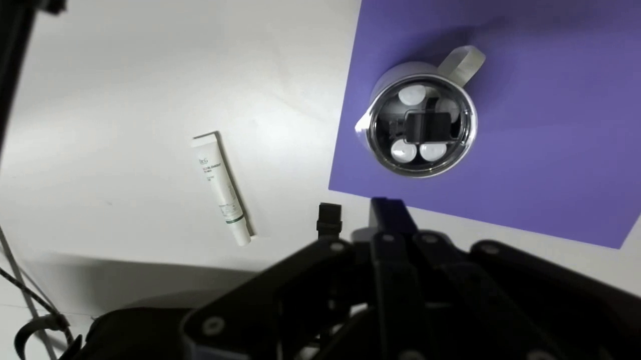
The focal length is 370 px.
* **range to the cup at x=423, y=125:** 0.29m
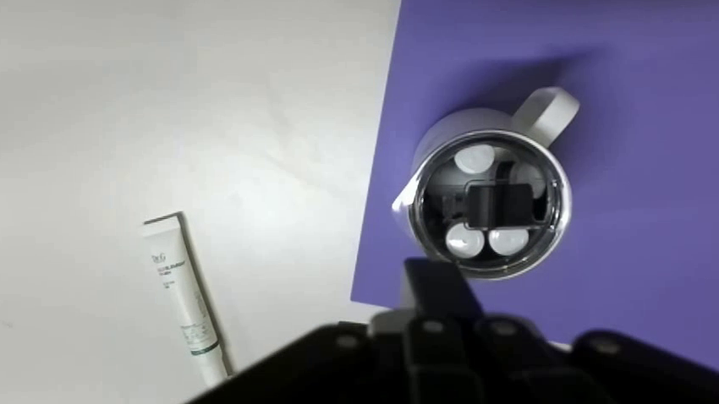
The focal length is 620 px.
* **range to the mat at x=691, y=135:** 0.41m
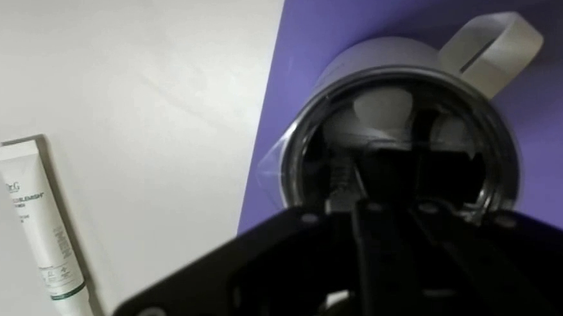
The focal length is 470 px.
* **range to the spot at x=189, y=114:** 0.28m
